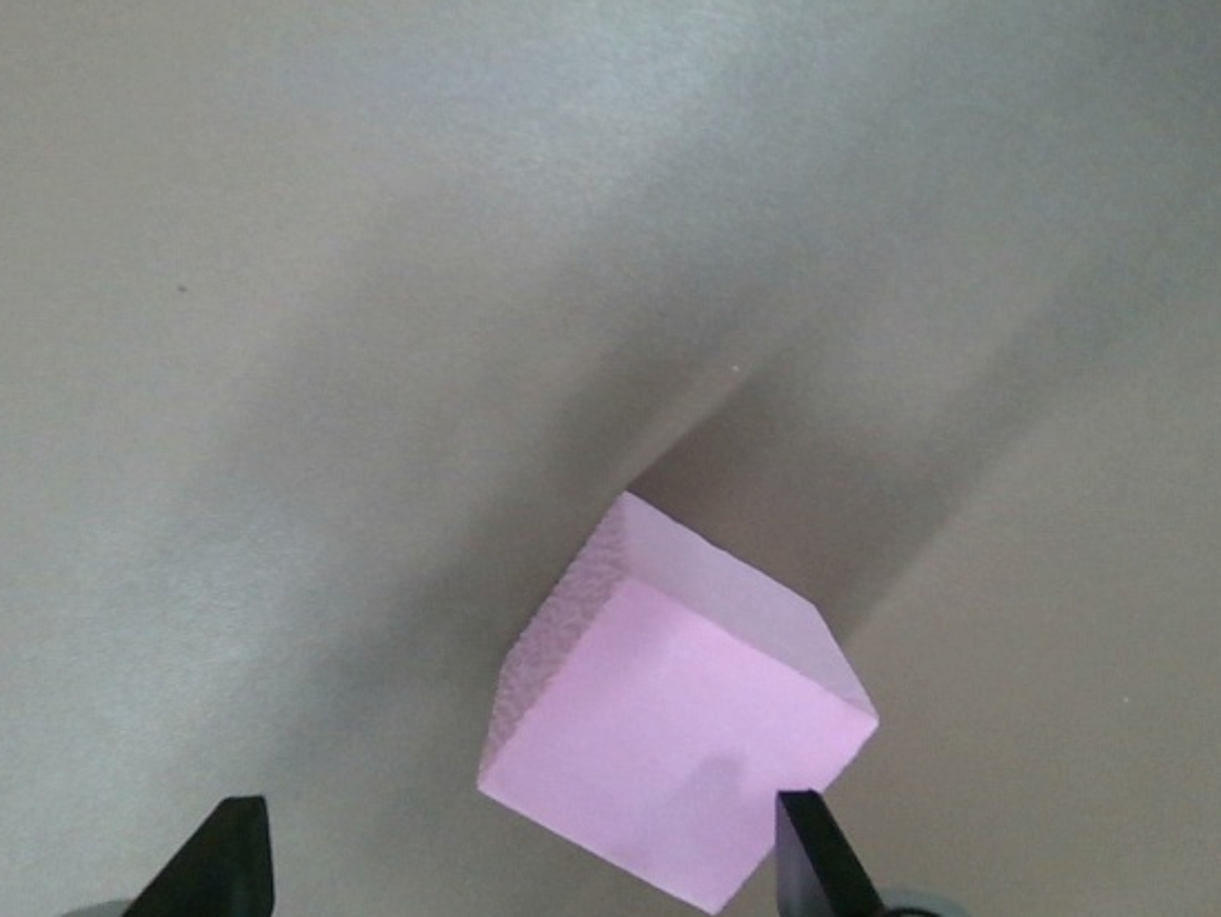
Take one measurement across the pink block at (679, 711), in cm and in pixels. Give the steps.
Real span ≈ 7.8 cm
Edge pixels: (594, 852), (762, 575)
Span in the image = √((762 - 594)² + (852 - 575)²) = 324 px
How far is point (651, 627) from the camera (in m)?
0.17
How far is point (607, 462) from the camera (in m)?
0.22
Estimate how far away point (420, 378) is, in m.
0.22
